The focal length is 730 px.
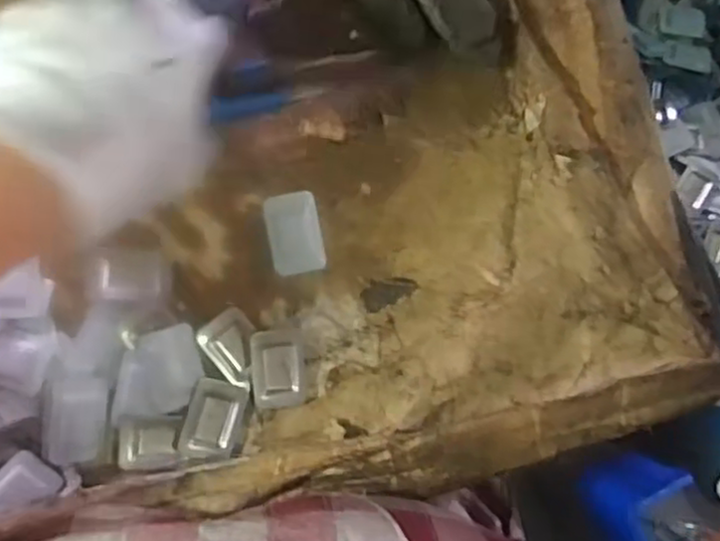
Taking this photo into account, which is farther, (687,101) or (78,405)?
(687,101)

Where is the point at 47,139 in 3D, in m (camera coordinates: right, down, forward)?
(-0.106, -0.044, 0.247)

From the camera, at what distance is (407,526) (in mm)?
308

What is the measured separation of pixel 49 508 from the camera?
34.3 centimetres

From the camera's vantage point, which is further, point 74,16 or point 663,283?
point 663,283

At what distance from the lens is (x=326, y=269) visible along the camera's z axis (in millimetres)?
374

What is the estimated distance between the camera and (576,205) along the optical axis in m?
0.373

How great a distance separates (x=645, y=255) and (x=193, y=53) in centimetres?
24.0

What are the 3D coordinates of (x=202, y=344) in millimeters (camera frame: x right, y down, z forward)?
(-78, 37, 362)

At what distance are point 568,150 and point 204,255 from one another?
0.190 meters

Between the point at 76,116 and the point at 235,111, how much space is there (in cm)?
7.9

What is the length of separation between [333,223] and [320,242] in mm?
12

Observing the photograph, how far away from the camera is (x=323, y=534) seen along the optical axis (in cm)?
29.8

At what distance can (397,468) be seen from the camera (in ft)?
1.160

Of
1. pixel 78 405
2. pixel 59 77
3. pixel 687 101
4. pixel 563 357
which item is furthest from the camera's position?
pixel 687 101

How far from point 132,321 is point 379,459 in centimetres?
13.7

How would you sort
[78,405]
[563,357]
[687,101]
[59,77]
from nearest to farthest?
[59,77] < [78,405] < [563,357] < [687,101]

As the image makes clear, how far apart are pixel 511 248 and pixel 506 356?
0.057 m

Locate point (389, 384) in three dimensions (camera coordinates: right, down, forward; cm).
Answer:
(1.5, 5.9, 38.2)

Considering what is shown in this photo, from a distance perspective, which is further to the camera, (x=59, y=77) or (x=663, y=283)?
(x=663, y=283)

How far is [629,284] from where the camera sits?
1.214 feet

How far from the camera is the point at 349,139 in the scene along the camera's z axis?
371 mm

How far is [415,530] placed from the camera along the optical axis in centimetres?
30.7
